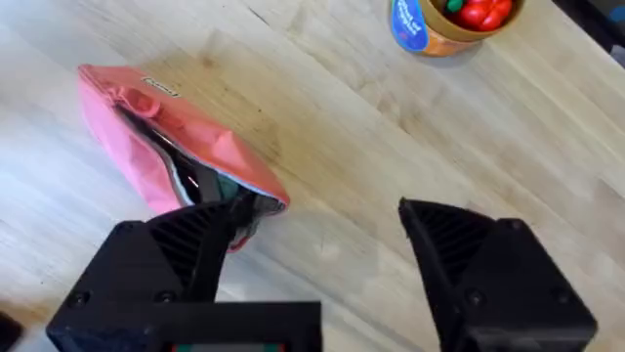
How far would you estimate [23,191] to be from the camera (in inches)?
14.10

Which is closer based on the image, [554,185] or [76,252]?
[76,252]

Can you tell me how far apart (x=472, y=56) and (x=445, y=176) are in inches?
6.98

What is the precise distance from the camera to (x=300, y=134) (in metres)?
0.433

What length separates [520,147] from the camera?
509 mm

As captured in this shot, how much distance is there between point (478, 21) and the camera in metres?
0.399

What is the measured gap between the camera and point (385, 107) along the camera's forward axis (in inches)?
18.25

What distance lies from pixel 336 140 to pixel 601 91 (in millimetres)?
442

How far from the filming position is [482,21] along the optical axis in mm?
398

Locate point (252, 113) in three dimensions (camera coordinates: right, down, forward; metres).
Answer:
(-0.076, -0.067, 0.421)

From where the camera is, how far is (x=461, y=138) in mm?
487

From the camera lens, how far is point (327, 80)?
447mm

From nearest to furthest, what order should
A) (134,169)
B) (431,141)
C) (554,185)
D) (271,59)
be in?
(134,169), (271,59), (431,141), (554,185)

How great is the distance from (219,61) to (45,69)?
6.97 inches

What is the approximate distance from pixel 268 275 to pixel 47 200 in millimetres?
241

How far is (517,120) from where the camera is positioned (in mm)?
512

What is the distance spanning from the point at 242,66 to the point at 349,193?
0.655 ft

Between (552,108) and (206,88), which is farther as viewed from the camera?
(552,108)

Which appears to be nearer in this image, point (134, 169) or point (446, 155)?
point (134, 169)

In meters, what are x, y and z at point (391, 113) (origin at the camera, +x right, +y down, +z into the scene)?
(0.097, -0.074, 0.465)

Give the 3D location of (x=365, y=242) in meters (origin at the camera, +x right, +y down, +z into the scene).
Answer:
(0.061, 0.089, 0.442)

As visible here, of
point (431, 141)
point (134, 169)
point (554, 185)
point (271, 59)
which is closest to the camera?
point (134, 169)

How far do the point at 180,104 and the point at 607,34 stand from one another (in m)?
2.239
